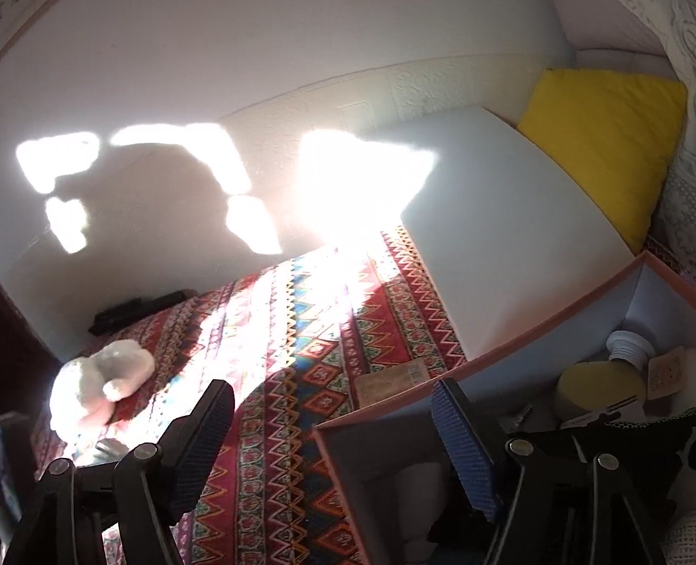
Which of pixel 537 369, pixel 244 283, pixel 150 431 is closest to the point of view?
pixel 537 369

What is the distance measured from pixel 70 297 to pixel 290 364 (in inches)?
25.69

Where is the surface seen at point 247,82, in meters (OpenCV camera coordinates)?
(-0.172, -0.355, 0.479)

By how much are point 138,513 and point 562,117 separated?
662 mm

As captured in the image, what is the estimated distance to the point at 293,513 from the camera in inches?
9.66

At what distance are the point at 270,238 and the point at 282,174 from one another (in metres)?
0.136

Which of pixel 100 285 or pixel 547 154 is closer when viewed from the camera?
pixel 547 154

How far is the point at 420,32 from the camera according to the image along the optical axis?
47.5 cm

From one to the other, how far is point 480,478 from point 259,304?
1.651ft

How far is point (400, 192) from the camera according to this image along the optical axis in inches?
18.42

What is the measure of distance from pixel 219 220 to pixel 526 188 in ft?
1.810

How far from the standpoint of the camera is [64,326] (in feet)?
2.077

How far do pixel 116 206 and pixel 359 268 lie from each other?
506 mm

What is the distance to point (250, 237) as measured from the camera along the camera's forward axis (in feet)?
2.121

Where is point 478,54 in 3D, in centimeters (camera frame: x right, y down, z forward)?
(26.9, -46.8, 51.0)

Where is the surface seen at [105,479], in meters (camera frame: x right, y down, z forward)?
(-0.058, 0.047, 0.051)

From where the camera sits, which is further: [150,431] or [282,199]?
[282,199]

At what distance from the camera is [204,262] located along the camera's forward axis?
2.138 feet

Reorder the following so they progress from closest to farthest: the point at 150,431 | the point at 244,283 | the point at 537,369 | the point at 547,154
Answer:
the point at 537,369
the point at 150,431
the point at 547,154
the point at 244,283

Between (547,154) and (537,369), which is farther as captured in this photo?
(547,154)

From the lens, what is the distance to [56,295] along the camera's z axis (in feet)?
1.917

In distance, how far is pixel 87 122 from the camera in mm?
422

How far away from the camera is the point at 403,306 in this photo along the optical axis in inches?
16.87
